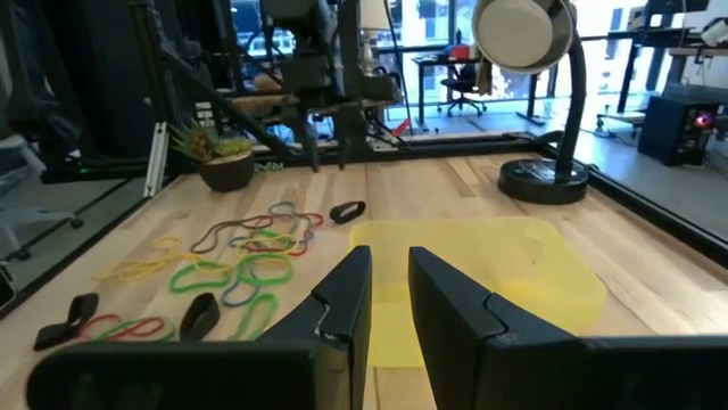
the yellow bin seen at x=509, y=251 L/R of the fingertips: Right.
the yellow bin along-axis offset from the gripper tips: 22.9 cm.
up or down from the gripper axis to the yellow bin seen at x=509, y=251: Down.
